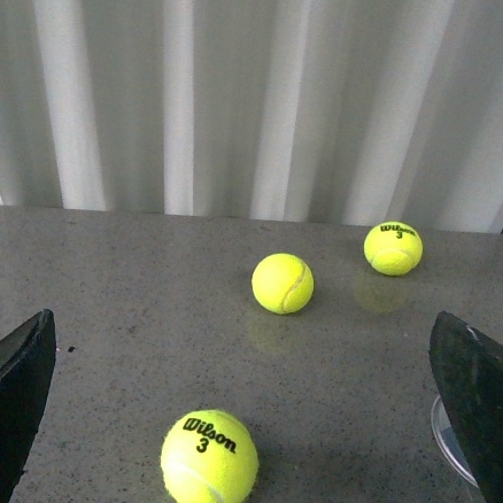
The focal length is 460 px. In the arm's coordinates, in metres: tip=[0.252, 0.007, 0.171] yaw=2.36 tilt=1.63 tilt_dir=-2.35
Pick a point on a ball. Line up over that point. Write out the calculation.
Ball: pixel (209, 451)
Where the gripper would land: below the image
Offset right in the image ≈ 0.003 m
Offset up in the image ≈ 0.124 m
Image right, in the arm's axes = (cos(yaw), sin(yaw)) = (cos(2.36), sin(2.36)) = (-0.710, 0.704)
Image up, in the arm's axes = (-sin(yaw), cos(yaw)) = (-0.704, -0.710)
Move = offset right × image right + offset up × image up = 0.003 × (-0.710, 0.704) + 0.124 × (-0.704, -0.710) = (-0.089, -0.086) m
Target = tip + move = (0.252, 0.007) + (-0.089, -0.086) = (0.163, -0.079) m
Distance to move = √((-0.089)² + (-0.086)²) = 0.124 m
Lined up already (within 0.02 m)? 0.124 ≥ 0.02, so no
